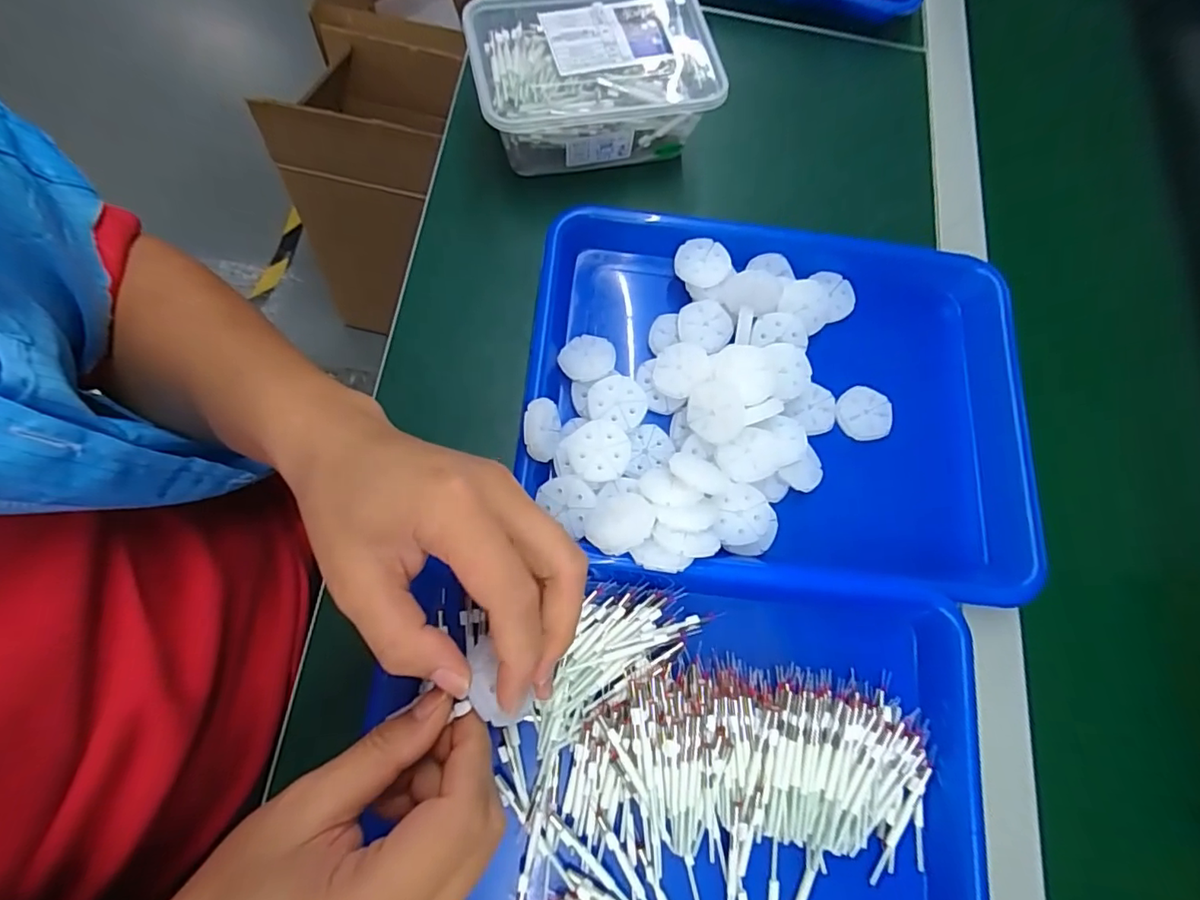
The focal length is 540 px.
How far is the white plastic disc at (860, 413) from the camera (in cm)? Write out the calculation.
Edges: (835, 413), (892, 413)
Physical size ≈ 4.0 cm
Size in pixels = 892 - 835 = 57 px
Distance = focal length · physical size / size in pixels = 540 · 4.0 / 57 = 37.9 cm
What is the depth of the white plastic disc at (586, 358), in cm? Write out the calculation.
Edges: (557, 358), (616, 358)
Physical size ≈ 4.0 cm
Size in pixels = 616 - 557 = 59 px
Distance = focal length · physical size / size in pixels = 540 · 4.0 / 59 = 36.6 cm
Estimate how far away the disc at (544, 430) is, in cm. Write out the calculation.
Edges: (540, 398), (543, 462)
Physical size ≈ 3.9 cm
Size in pixels = √((543 - 540)² + (462 - 398)²) = 64 px
Distance = focal length · physical size / size in pixels = 540 · 3.9 / 64 = 32.9 cm
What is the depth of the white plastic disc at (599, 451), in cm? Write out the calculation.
Edges: (559, 448), (631, 448)
Physical size ≈ 4.4 cm
Size in pixels = 631 - 559 = 72 px
Distance = focal length · physical size / size in pixels = 540 · 4.4 / 72 = 33.0 cm
